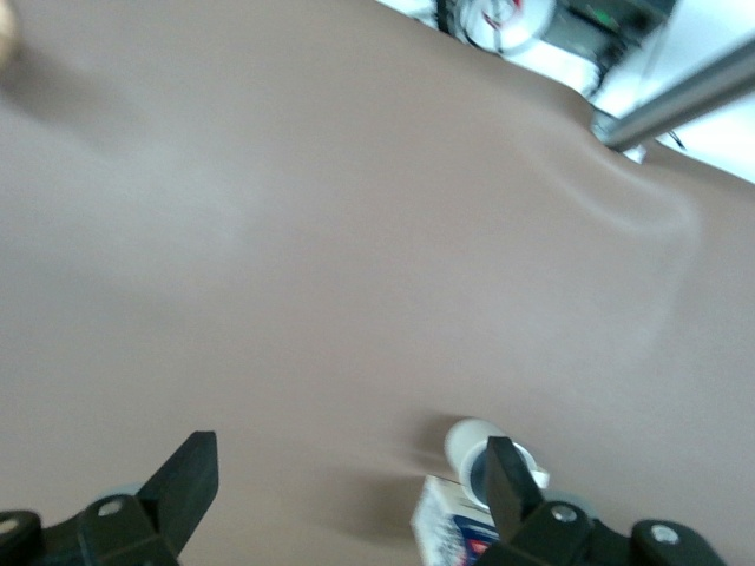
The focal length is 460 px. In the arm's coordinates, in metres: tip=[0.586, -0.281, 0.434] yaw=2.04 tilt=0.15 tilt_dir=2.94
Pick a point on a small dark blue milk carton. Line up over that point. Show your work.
Small dark blue milk carton: at (455, 533)
Spot straight below the gripper: (343, 346)
Gap right in the image ~ 0.116 m
Gap up in the image ~ -0.191 m
Image right, in the arm's axes = (cos(yaw), sin(yaw)) = (cos(2.04), sin(2.04)) = (-0.452, 0.892)
Image up, in the arm's axes = (-sin(yaw), cos(yaw)) = (-0.892, -0.452)
Move = gap right * image right + gap up * image up = 0.116 * (-0.452, 0.892) + (-0.191) * (-0.892, -0.452) = (0.118, 0.190) m
New position = tip + move = (0.586, -0.281) + (0.118, 0.190) = (0.704, -0.091) m
Length of the move = sqrt(0.118**2 + 0.190**2) = 0.224 m
Lined up before the move (within 0.02 m)? 0.224 >= 0.02, so no
